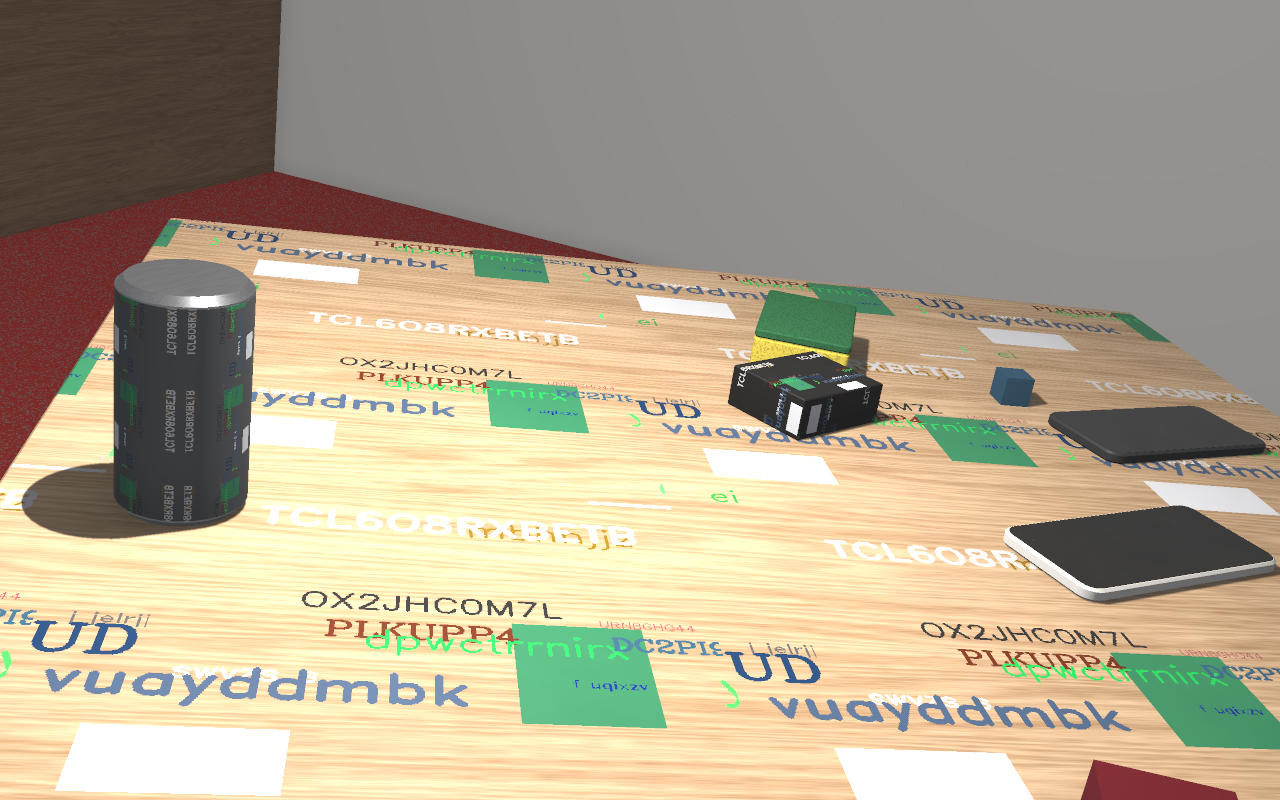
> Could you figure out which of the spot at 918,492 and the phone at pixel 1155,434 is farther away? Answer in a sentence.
Depth comparison of the spot at 918,492 and the phone at pixel 1155,434: the farther is the phone at pixel 1155,434.
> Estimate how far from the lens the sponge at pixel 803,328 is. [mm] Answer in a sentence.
Relative to the camera, the sponge at pixel 803,328 sits at a depth of 1019 mm.
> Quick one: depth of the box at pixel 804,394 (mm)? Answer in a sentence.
Along the camera's viewing axis, the box at pixel 804,394 is 905 mm out.
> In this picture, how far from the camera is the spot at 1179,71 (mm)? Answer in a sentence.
By my estimate, the spot at 1179,71 is 3550 mm from the camera.
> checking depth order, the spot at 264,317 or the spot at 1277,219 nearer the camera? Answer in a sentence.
Comparing the spot at 264,317 with the spot at 1277,219, the nearer to the camera is the spot at 264,317.
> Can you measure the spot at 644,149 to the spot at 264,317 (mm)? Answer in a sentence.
The vector from the spot at 644,149 to the spot at 264,317 has a length of 3277 mm.
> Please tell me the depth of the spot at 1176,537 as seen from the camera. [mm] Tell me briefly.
The spot at 1176,537 sits 829 mm from the camera.
